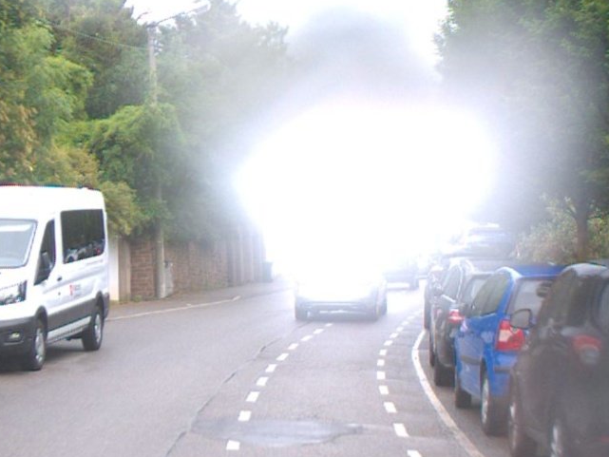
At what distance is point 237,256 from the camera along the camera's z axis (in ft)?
217

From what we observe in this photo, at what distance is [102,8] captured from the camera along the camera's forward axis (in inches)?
2106

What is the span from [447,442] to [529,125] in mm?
10770

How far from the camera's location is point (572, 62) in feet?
65.7

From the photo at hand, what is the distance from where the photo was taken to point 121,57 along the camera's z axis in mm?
56727

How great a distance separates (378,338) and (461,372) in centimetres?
1001

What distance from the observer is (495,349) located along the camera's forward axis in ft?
46.0

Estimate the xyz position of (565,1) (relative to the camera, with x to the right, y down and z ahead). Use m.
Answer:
(3.27, -2.72, 19.66)

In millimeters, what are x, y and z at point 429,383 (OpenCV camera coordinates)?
(1519, 1809, 18890)

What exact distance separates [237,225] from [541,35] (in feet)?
141

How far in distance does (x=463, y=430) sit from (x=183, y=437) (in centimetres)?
263

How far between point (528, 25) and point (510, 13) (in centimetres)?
337

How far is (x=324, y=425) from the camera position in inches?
572

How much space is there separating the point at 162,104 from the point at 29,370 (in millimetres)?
28671

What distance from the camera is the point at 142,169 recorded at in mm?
48935

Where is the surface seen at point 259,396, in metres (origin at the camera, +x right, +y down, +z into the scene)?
(-0.49, 1.78, 17.00)

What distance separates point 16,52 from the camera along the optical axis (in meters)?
28.2

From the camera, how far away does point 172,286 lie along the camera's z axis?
5008 cm
